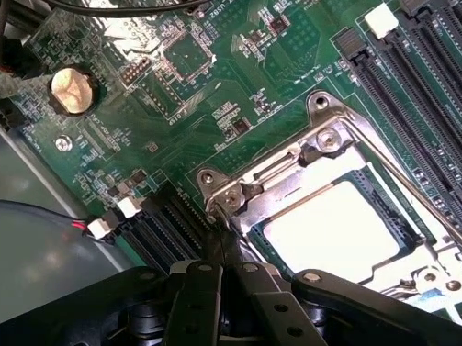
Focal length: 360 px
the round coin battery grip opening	2.1 cm
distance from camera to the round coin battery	15.6 cm
